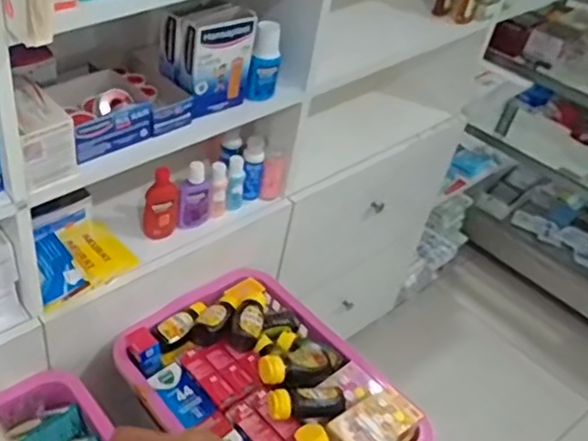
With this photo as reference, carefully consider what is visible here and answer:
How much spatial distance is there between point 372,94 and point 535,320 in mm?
966

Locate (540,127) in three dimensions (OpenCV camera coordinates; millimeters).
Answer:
(723, -286, 2145)

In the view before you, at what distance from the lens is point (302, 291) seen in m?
1.78

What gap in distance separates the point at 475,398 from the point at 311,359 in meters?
1.07

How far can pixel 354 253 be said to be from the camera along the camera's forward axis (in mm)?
1761

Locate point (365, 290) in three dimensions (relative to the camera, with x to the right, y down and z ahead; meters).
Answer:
(0.179, 0.188, 1.821)

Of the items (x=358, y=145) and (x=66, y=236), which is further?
(x=358, y=145)

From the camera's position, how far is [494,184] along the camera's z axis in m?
2.21

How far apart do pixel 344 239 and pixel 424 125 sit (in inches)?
14.98

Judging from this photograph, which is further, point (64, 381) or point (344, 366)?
point (344, 366)

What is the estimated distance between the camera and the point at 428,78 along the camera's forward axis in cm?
141.1

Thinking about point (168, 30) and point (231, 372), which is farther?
point (231, 372)

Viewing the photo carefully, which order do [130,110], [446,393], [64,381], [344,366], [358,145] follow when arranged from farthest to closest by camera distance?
1. [446,393]
2. [358,145]
3. [344,366]
4. [64,381]
5. [130,110]

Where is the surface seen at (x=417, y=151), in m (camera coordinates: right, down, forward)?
(0.276, -0.164, 1.600)

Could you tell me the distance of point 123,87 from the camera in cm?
84.0

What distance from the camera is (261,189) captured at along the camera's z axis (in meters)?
1.12

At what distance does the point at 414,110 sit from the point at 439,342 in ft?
2.47

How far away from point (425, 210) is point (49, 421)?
1.14 meters

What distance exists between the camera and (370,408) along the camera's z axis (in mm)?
943

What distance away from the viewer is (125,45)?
100.7cm

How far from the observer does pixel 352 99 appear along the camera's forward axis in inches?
58.07

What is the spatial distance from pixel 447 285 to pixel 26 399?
1.39m

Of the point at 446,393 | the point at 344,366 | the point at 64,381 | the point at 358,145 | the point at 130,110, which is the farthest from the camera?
the point at 446,393
